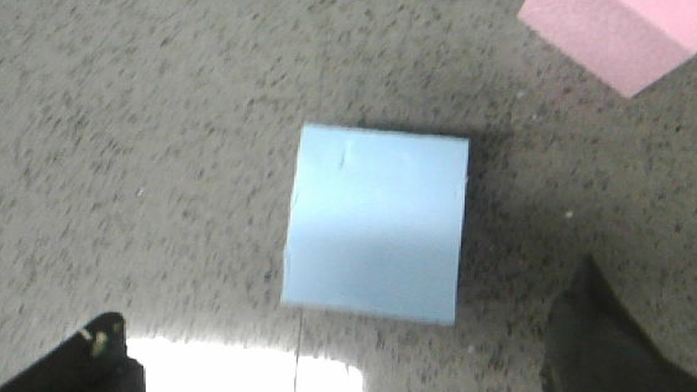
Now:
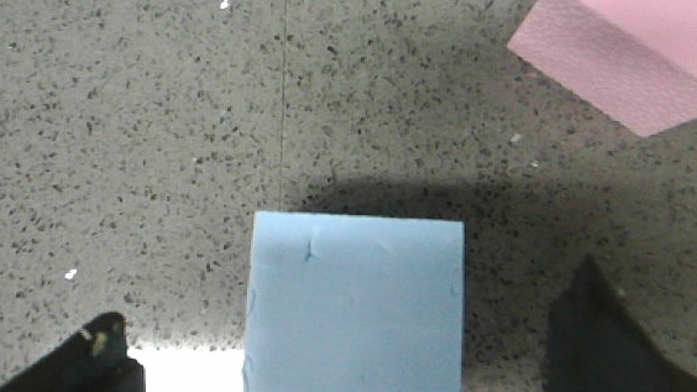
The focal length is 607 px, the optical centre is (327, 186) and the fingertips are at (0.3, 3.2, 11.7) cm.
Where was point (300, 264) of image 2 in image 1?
[335, 169]
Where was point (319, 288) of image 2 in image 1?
[349, 189]
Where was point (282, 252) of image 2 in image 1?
[321, 160]
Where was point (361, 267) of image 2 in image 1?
[384, 174]
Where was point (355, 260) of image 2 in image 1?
[379, 168]
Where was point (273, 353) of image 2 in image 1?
[310, 240]
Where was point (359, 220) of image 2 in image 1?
[384, 137]
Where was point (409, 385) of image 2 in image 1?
[417, 267]
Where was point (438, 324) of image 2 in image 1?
[443, 220]
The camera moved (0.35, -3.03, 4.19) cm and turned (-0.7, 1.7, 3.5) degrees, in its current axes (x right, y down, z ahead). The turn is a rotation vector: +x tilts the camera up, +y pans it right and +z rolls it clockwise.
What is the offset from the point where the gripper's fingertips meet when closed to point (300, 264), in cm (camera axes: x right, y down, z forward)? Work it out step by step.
In image 1: (335, 169)
Lens distortion: small
Corrected for the turn = (335, 169) rotated by (0.7, -1.7, -3.5) degrees = (316, 162)
Disparity in y = 162 - 264 = -102 px
Pixels from centre = 162 - 186 = -24 px
Depth = (focal length · move down - pixels from centre · move ahead) / disparity = (607 · (-3.03) - (-24) · 4.19) / (-102) = (-1839.21 - (-100.56)) / (-102) = -1738.65 / (-102) = 17.0 cm
Right of the camera = (x - centre x) · depth / focal length = (300 - 327) · 17.0 / 607 = -0.8 cm
Down from the camera = (y - centre y) · depth / focal length = (264 - 186) · 17.0 / 607 = 2.2 cm
From the fingertips = (right, down, depth) - fingertips = (-0.8, 2.2, 17.0) - (0.3, 3.2, 11.7) = (-1.1, -1.0, 5.3) cm
Between the fingers? no
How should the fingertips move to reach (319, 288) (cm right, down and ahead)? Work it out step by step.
In image 1: (349, 189)
Lens distortion: small
Corrected for the turn = (349, 189) rotated by (0.7, -1.7, -3.5) degrees = (331, 181)
Disparity in y = 181 - 288 = -107 px
Pixels from centre = 181 - 186 = -5 px
Depth = (focal length · move down - pixels from centre · move ahead) / disparity = (607 · (-3.03) - (-5) · 4.19) / (-107) = (-1839.21 - (-20.95)) / (-107) = -1818.26 / (-107) = 17.0 cm
Right of the camera = (x - centre x) · depth / focal length = (319 - 327) · 17.0 / 607 = -0.2 cm
Down from the camera = (y - centre y) · depth / focal length = (288 - 186) · 17.0 / 607 = 2.9 cm
From the fingertips = (right, down, depth) - fingertips = (-0.2, 2.9, 17.0) - (0.3, 3.2, 11.7) = (-0.5, -0.3, 5.3) cm
Between the fingers? no
